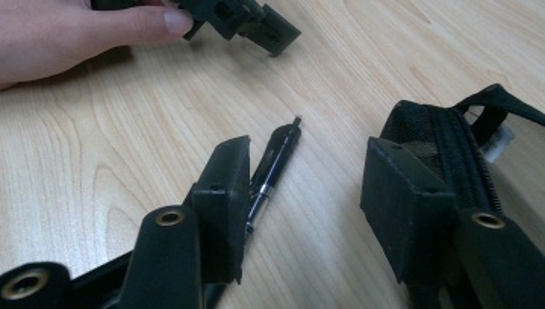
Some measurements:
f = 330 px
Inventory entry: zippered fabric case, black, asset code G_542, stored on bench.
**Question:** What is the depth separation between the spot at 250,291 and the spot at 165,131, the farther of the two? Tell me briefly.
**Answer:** Depth difference is 4.5 centimetres.

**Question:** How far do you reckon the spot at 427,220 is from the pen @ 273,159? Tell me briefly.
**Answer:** They're about 11.9 centimetres apart.

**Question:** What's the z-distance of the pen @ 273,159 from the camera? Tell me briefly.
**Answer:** 18.7 centimetres, roughly.

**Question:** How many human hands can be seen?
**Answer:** One hand.

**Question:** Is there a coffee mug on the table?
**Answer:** No, there is no coffee mug in view.

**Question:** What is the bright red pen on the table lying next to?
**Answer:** The pen is black rather than red, and it lies beside the left gripper jaw.

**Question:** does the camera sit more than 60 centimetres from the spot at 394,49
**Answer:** No.

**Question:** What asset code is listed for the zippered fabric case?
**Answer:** The asset code listed for the case is G_542.

